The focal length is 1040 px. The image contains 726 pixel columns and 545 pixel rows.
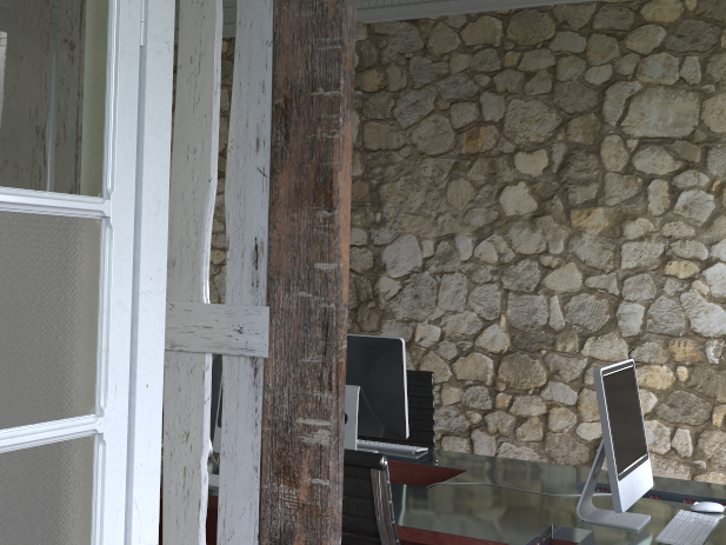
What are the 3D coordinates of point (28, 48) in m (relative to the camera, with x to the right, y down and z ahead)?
(-0.61, -0.41, 1.84)

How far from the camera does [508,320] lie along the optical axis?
5170mm

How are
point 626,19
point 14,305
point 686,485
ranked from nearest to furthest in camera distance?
point 14,305, point 686,485, point 626,19

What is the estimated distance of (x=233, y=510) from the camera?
97.1 inches

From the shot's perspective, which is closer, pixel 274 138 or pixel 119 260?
pixel 119 260

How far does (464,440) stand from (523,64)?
1.87 m

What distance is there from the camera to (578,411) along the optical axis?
198 inches

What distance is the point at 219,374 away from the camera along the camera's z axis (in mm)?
4132

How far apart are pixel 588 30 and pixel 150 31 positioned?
3.32 meters

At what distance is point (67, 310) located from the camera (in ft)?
6.44

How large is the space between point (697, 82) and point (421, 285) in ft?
5.27

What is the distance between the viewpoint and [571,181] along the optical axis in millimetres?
5039

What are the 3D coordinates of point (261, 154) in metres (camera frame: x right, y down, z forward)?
(-0.24, -0.28, 2.44)

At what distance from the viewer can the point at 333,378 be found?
2350 mm

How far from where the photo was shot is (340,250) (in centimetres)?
236

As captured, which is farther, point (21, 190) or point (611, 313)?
point (611, 313)

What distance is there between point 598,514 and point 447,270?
2.11m

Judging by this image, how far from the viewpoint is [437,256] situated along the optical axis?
5.33 m

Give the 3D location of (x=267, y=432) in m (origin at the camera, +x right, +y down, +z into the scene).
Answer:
(-0.22, 0.37, 2.42)

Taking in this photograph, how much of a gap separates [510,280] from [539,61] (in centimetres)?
107

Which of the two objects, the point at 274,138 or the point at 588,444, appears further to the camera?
the point at 588,444

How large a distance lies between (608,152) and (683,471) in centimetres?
148

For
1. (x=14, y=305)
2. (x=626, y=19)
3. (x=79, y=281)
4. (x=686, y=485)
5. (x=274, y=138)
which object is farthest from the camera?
(x=626, y=19)
